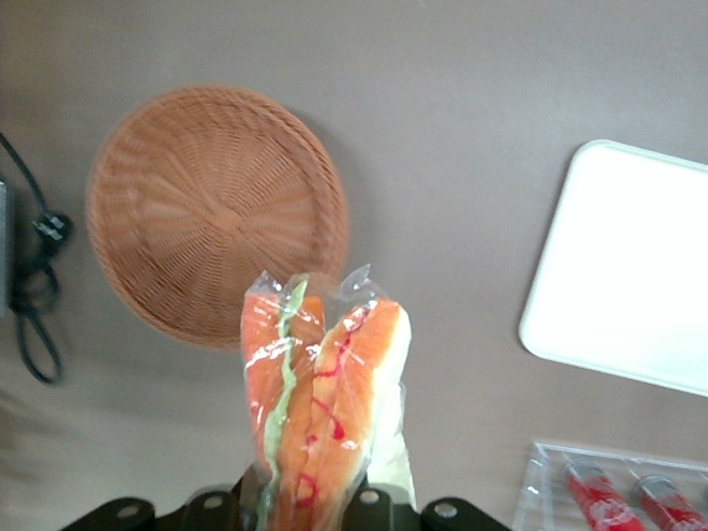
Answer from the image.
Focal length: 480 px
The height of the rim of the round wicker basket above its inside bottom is 39 mm.
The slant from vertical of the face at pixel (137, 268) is 38°.
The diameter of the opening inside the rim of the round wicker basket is 271 mm.
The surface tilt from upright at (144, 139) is 45°.
